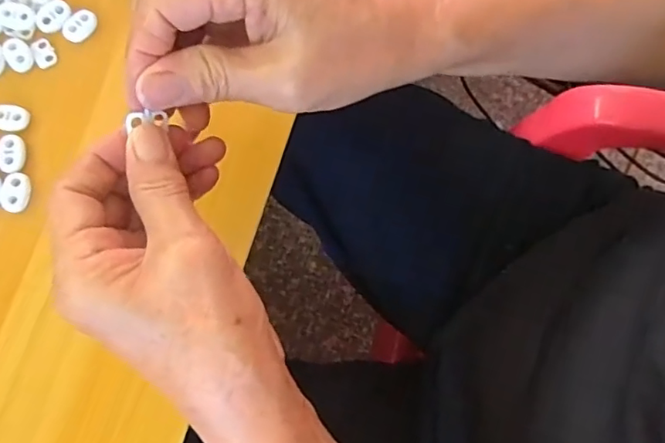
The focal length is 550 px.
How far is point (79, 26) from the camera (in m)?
0.337
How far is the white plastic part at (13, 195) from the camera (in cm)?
31.2
